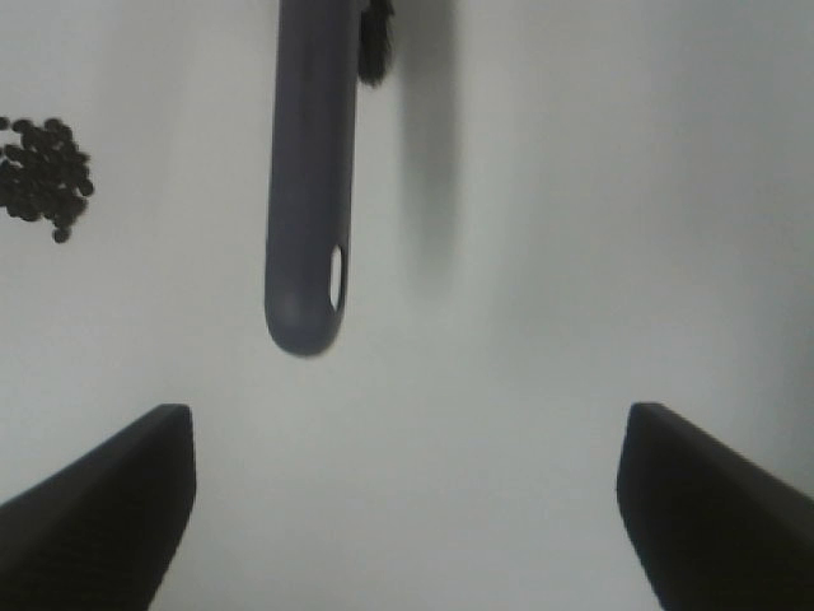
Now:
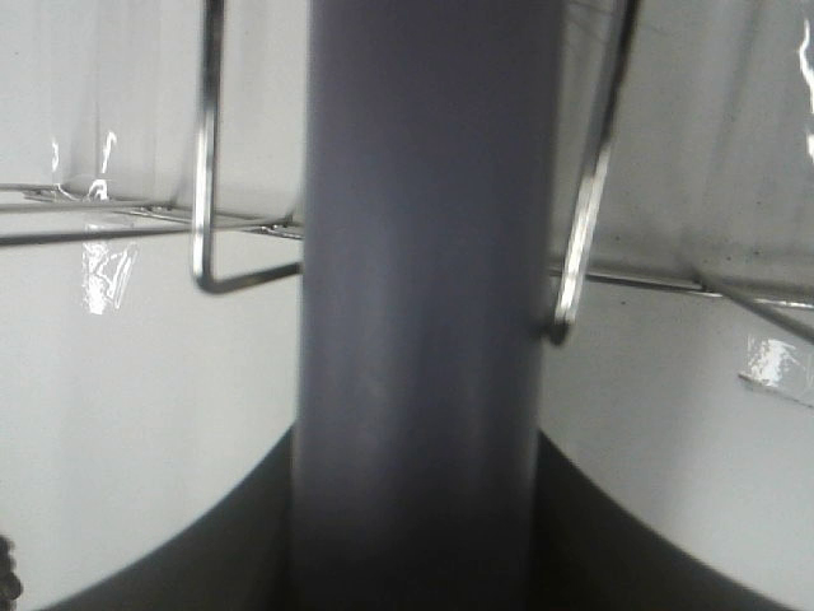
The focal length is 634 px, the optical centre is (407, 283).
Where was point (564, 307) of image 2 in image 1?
out of view
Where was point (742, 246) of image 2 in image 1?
out of view
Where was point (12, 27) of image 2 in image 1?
out of view
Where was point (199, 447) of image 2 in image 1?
[225, 59]
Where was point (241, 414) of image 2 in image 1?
[250, 34]
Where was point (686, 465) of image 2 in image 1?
[476, 19]
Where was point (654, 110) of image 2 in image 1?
out of view
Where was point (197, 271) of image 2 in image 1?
out of view
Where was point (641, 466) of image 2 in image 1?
[457, 25]
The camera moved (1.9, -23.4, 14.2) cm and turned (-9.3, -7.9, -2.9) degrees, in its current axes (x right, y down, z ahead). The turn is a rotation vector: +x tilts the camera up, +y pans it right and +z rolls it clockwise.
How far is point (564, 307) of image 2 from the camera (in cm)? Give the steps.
In image 1: out of view, so can't triangulate
Depth ≈ 16.0 cm
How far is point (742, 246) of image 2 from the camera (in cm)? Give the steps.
In image 1: out of view, so can't triangulate
Depth ≈ 14.6 cm
